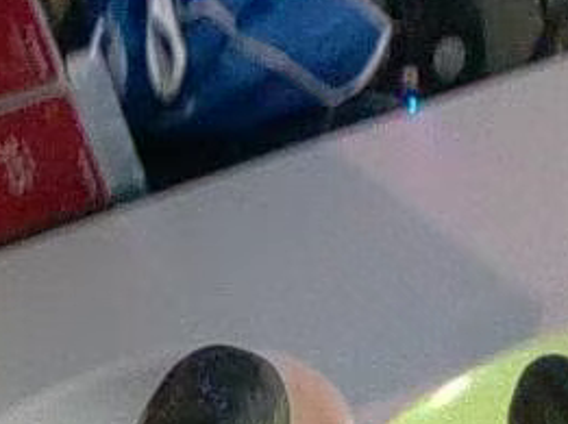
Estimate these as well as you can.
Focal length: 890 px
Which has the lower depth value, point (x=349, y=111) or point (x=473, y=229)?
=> point (x=473, y=229)
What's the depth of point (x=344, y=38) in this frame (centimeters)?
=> 86.5 cm
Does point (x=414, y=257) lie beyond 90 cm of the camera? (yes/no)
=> no
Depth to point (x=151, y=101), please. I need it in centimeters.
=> 79.9 cm
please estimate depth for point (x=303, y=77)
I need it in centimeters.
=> 84.6 cm
